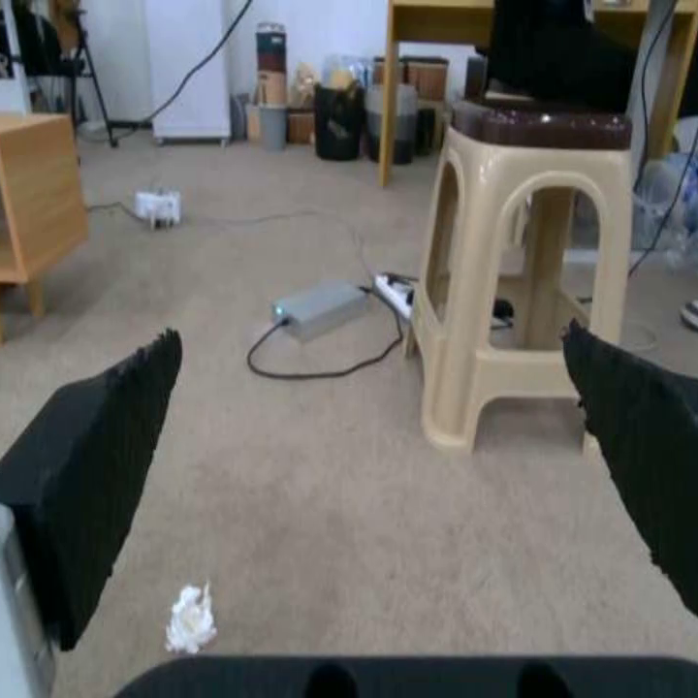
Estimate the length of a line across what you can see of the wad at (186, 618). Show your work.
Actual span ≈ 5.4 cm
Edge pixels: (170, 618), (214, 618)
Span in the image = 214 - 170 = 44 px
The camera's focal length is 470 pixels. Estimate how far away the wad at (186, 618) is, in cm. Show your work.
Depth = focal length · actual span / span in the image = 470 · 5.4 / 44 = 57.7 cm
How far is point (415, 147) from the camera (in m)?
3.313
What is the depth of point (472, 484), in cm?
83.9
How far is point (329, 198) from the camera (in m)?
2.377
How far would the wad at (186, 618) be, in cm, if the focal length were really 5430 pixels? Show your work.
Depth = focal length · actual span / span in the image = 5430 · 5.4 / 44 = 666.4 cm
